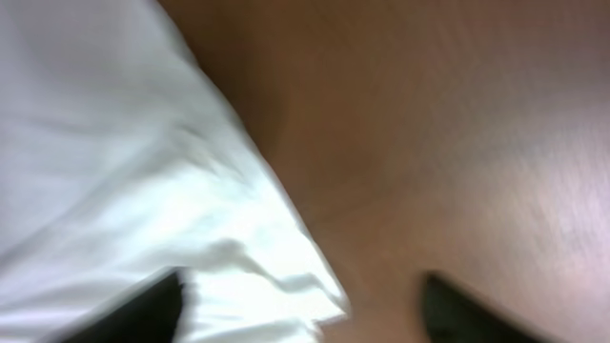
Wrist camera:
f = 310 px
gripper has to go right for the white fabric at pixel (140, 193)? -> no
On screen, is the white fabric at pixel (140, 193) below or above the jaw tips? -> above
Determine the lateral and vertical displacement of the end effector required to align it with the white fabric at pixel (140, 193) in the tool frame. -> left 11.1 centimeters / down 3.1 centimeters
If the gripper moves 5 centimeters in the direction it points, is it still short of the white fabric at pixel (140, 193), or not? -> yes
